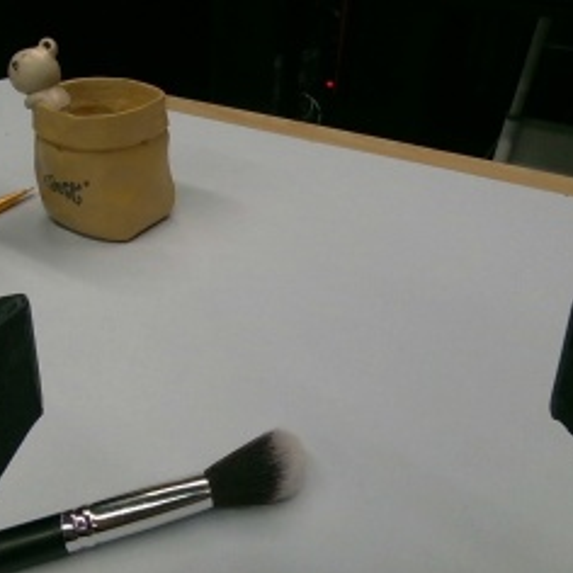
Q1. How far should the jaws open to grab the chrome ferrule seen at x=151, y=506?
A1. 1.1 centimetres

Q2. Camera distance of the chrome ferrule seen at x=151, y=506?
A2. 16.3 centimetres

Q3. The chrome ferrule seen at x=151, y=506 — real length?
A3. 4.5 centimetres

